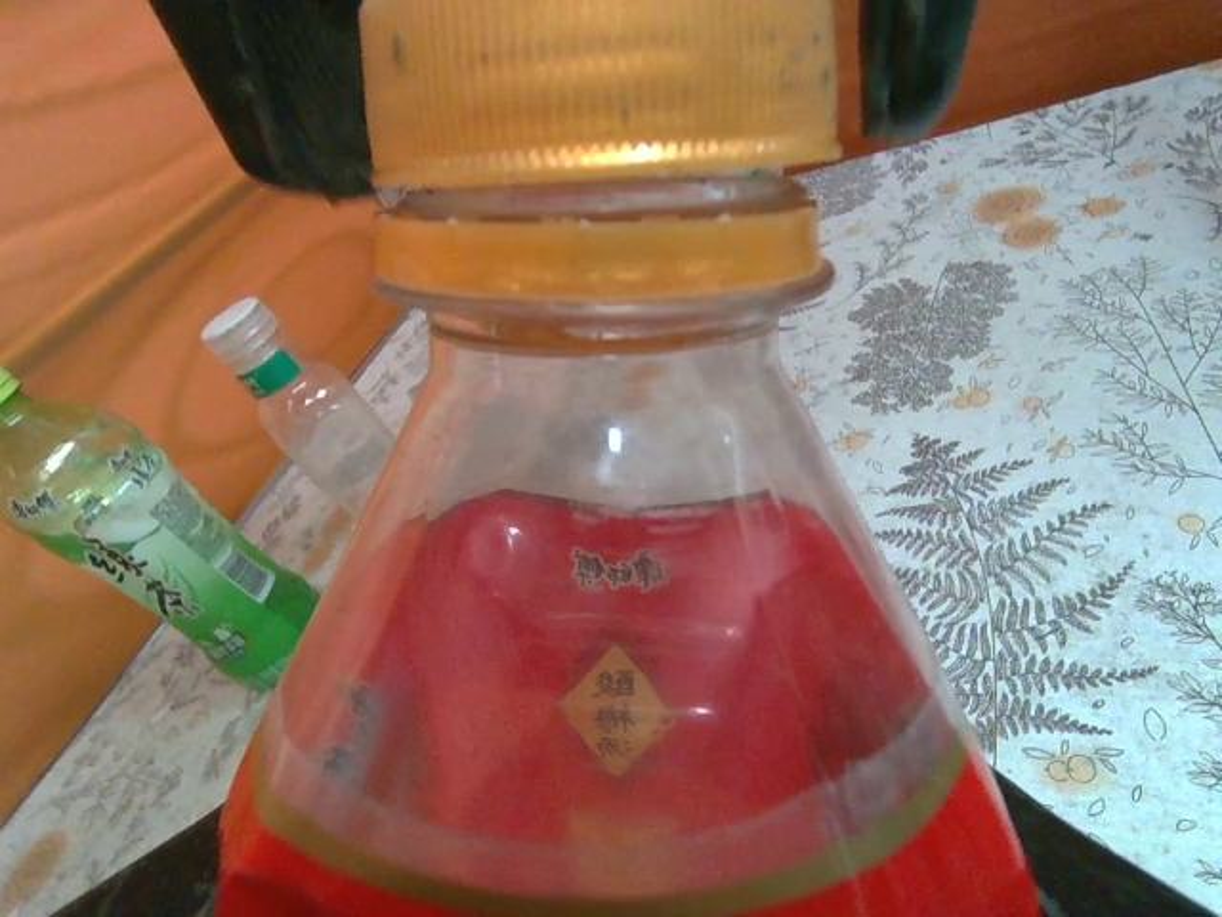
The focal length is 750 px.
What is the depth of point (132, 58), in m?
0.60
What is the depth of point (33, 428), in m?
0.34
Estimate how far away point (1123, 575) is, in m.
0.27
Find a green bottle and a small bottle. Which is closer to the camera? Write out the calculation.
Green bottle: pixel (90, 488), depth ≈ 34.3 cm
Small bottle: pixel (312, 411), depth ≈ 45.2 cm
Comparison: 34.3 < 45.2
Closer: green bottle
